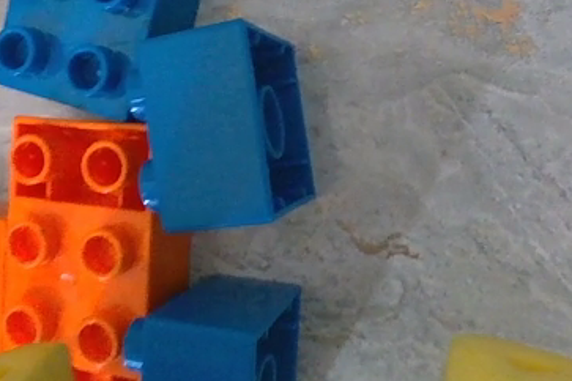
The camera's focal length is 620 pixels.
> Toward which side of the picture must the blue square lego @ (87, 0) be pushed to come into line with the gripper?
right
> In the photo, which way is away from the blue square lego @ (87, 0) for the gripper, vertically speaking?
down
